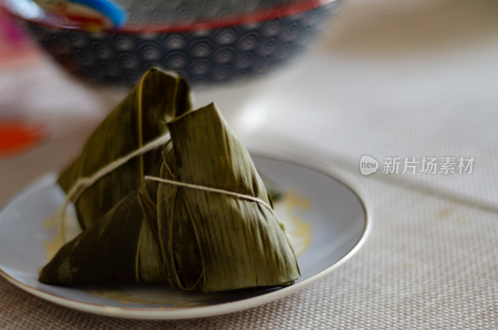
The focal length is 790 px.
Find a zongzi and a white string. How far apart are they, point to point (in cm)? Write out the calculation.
Zongzi: pixel (185, 219), depth ≈ 31.3 cm
White string: pixel (212, 190), depth ≈ 31.1 cm
Gap in the image plane ≈ 1.6 cm
Depth gap = 31.3 - 31.1 = 0.2 cm
Distance = √(gap in the image plane² + depth gap²) = √(1.6² + 0.2²) = 1.6 cm
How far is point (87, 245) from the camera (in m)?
0.33
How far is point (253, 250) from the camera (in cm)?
31.0
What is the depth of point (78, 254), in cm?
32.7
